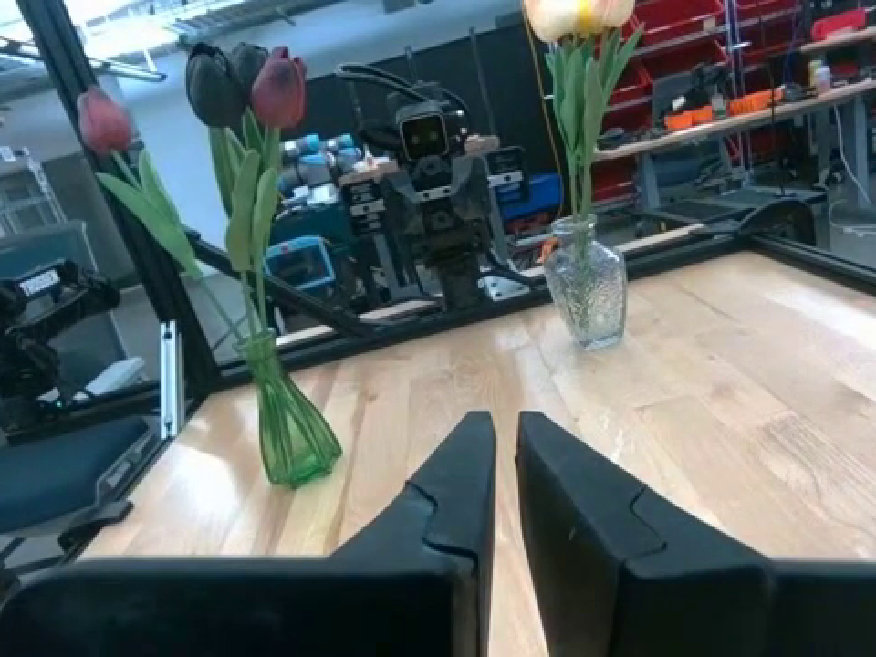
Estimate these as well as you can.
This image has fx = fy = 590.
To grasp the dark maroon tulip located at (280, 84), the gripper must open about 3 centimetres.
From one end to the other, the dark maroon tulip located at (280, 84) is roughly 5 centimetres.
